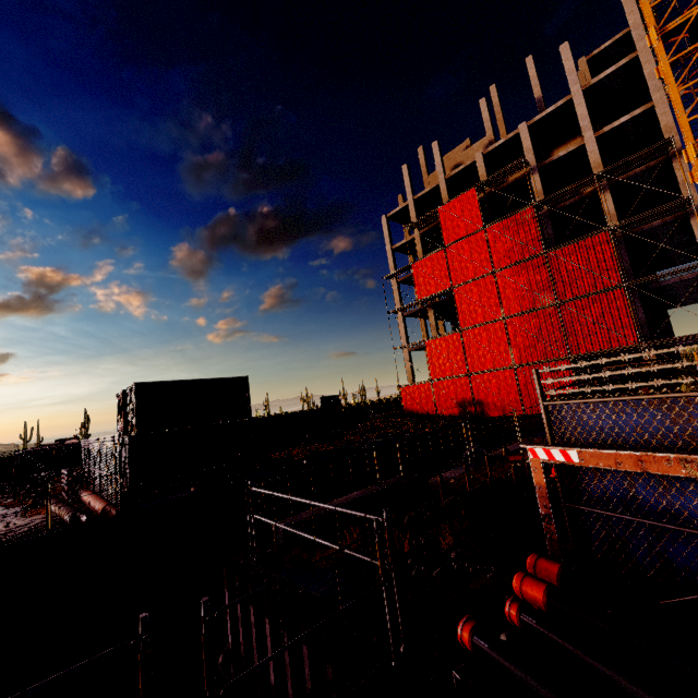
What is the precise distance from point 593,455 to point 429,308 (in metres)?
33.8

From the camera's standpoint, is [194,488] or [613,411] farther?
[194,488]

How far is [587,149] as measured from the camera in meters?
25.9

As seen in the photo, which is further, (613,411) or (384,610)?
(384,610)

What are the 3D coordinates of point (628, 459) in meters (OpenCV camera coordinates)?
(2.45, 0.97, 3.06)

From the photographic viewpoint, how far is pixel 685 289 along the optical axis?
2555cm

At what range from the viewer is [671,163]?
2339cm

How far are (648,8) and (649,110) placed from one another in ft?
46.5

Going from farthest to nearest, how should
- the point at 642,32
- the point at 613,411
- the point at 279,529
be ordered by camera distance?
the point at 642,32
the point at 279,529
the point at 613,411

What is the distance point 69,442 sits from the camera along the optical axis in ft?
63.7

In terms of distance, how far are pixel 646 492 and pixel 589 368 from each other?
4489 mm

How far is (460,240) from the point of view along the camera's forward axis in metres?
31.4

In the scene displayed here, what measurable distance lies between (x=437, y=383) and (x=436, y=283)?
954 centimetres

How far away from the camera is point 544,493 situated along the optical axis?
151 inches

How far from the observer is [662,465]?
2.84 metres

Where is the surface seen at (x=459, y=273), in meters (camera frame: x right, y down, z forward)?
(9.98, -6.83, 31.45)

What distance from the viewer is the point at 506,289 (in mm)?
28359

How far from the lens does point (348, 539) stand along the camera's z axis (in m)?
6.64

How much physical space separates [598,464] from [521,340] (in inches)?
1051

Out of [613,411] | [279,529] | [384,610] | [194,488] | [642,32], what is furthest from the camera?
[642,32]

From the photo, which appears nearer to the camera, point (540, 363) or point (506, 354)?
point (540, 363)

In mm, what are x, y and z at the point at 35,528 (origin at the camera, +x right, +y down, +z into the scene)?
(-10241, 5860, 11398)

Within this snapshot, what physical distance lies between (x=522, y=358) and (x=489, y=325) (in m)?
3.85
